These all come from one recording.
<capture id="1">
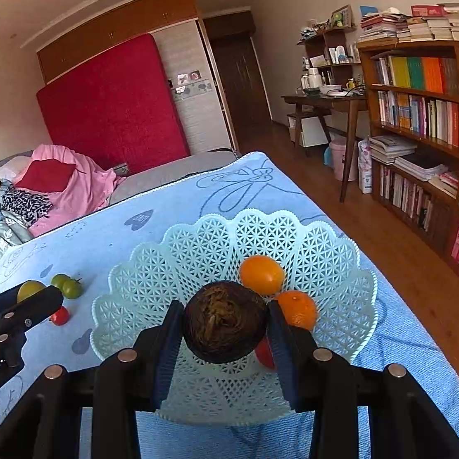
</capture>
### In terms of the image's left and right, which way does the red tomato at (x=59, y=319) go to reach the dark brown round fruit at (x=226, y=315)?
Right

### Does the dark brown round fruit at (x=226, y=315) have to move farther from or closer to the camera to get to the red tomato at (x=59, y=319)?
Farther

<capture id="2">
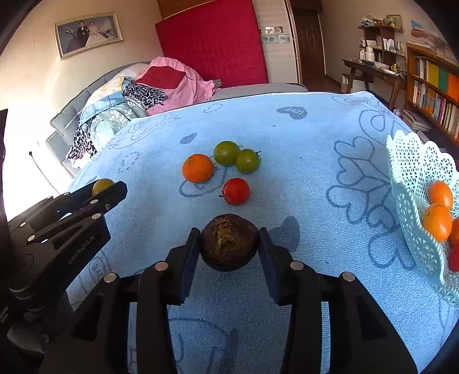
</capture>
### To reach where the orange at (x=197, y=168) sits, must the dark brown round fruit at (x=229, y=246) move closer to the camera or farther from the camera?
Farther

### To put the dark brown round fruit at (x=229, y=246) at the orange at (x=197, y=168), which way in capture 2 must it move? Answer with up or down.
Up

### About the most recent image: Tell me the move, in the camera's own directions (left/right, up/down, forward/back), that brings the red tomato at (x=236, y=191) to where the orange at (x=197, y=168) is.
0.045 metres left, 0.027 metres up and 0.031 metres forward

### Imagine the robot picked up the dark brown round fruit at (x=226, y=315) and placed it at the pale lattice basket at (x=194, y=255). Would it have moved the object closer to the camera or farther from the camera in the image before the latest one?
Farther

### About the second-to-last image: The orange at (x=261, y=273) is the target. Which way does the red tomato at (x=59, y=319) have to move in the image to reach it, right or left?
Right

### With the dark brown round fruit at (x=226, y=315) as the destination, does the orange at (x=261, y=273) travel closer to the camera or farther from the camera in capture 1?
Closer

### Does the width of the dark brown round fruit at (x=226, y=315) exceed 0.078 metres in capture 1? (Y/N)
N

